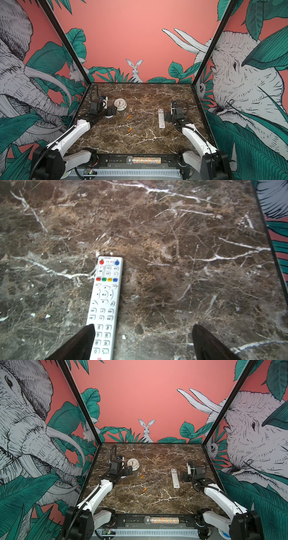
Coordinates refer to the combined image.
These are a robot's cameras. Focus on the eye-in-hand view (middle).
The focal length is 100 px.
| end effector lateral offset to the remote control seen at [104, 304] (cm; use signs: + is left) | +6.6 |
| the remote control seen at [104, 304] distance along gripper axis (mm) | 77 |
